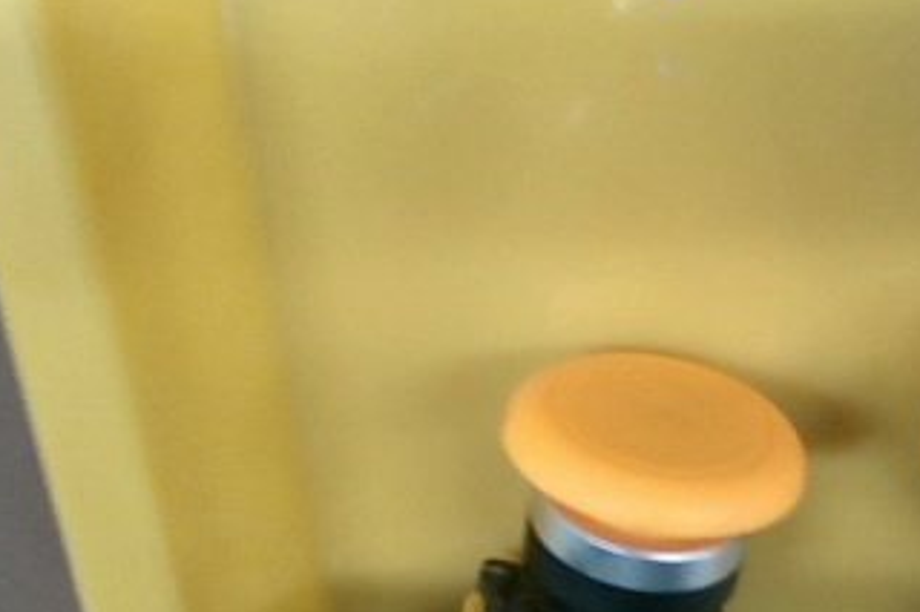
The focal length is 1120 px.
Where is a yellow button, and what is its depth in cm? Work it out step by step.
Position in the image: (654, 446)
Edges: (507, 449), (800, 449)
Size in the image = 800 - 507 = 293 px
True size ≈ 3.7 cm
Depth = focal length × true size / size in the image = 1120 × 3.7 / 293 = 14.1 cm
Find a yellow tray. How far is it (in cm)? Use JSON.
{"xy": [424, 30], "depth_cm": 14.6}
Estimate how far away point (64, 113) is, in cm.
12.6
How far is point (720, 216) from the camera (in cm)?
15.1
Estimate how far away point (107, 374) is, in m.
0.136
